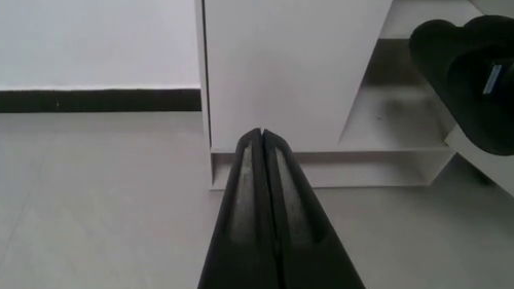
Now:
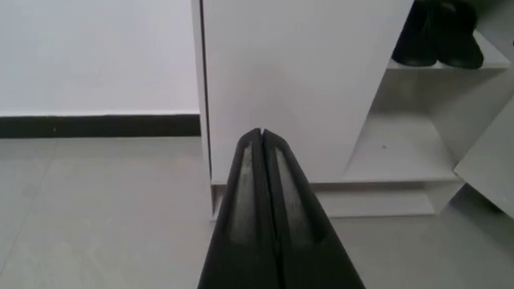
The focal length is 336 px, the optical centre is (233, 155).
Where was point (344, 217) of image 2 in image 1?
[339, 187]
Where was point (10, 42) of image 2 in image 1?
[14, 15]
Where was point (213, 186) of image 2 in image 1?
[213, 155]
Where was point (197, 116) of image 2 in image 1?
[198, 92]
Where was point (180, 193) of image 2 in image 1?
[181, 165]
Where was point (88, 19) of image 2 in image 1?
out of view
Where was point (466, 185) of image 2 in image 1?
[456, 154]
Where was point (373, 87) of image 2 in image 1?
[366, 55]
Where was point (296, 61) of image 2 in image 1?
[293, 27]
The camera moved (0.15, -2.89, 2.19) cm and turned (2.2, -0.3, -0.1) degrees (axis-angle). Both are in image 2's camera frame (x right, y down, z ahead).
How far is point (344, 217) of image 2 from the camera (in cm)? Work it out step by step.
Match in image 1: (339, 187)
Lens distortion: small
Corrected for the turn = (339, 187) rotated by (-2.2, 0.3, 0.1) degrees = (341, 200)
Disparity in y = 200 − 217 = -17 px
Pixels from centre = 200 − 155 = 45 px
Depth = (focal length × move down − pixels from centre × move ahead) / disparity = (336 × (-2.89) − 45 × 2.19) / (-17) = (-971.04 − 98.55) / (-17) = -1069.59 / (-17) = 62.9 cm
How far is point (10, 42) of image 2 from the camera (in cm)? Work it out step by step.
Match in image 1: (14, 15)
Lens distortion: small
Corrected for the turn = (14, 15) rotated by (-2.2, 0.3, 0.1) degrees = (20, 30)
Disparity in y = 30 − 42 = -12 px
Pixels from centre = 30 − 155 = -125 px
Depth = (focal length × move down − pixels from centre × move ahead) / disparity = (336 × (-2.89) − (-125) × 2.19) / (-12) = (-971.04 − (-273.75)) / (-12) = -697.29 / (-12) = 58.1 cm
